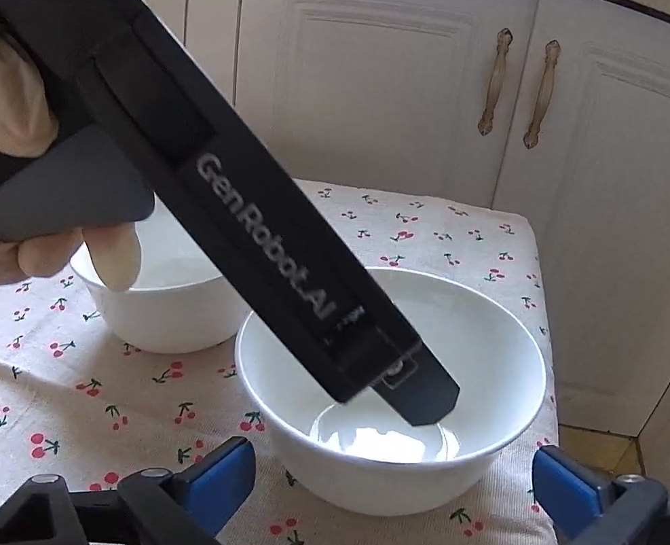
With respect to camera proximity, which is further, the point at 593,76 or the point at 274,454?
the point at 593,76

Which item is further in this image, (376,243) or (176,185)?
(376,243)

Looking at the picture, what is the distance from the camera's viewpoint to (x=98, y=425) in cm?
19.4

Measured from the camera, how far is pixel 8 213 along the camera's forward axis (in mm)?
113

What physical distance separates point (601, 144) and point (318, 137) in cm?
36.9

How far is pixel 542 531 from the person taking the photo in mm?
155

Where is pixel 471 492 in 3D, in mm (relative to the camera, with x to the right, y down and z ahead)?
(50, 82, 171)

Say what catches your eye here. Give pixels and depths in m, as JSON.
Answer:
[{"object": "white bowl", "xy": [491, 363], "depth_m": 0.183}]

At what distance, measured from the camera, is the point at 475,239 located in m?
0.36

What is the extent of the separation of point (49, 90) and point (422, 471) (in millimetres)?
130

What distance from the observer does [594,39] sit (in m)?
0.50

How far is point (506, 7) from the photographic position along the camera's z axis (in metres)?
0.52

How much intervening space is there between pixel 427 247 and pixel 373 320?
0.26 meters

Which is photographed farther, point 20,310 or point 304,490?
point 20,310

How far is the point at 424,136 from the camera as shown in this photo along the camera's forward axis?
63.0cm

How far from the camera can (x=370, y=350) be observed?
3.26 inches

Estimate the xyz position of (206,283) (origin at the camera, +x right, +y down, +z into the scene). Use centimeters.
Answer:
(-5.2, 0.4, 20.1)

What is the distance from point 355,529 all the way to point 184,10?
2.271 ft
